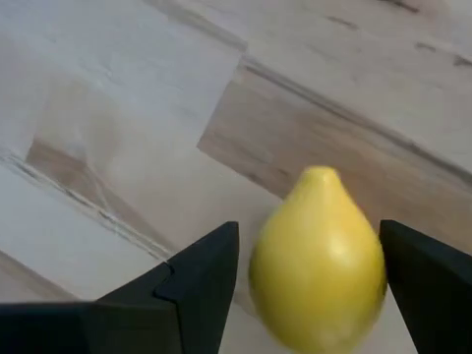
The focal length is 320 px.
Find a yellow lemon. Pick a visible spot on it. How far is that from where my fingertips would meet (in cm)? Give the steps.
Where the fingertips would meet: pixel (315, 232), depth ≈ 10.9 cm
Yellow lemon: pixel (316, 264), depth ≈ 9.2 cm
Forward = object depth - fingertip depth = 9.2 - 10.9 = -1.7 cm
Right of the fingertips ≈ -0.1 cm
Down from the fingertips ≈ 0.6 cm
Straight-line distance = √(forward² + right² + down²) = √((-1.7)² + (-0.1)² + 0.6²) = 1.8 cm
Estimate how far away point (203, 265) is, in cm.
7.2
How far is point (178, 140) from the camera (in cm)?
12.7
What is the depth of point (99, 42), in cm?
12.4
